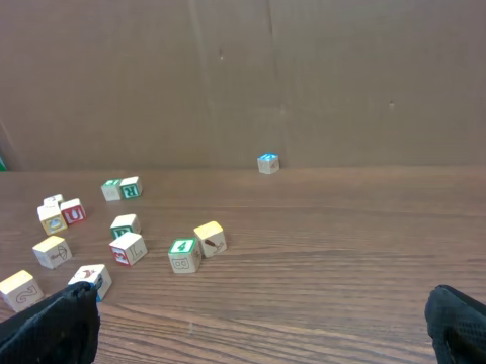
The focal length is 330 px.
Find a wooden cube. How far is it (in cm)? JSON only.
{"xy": [52, 251], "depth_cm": 43.6}
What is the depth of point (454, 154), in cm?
55.8
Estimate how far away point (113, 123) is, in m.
0.743
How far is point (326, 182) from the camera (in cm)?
57.3
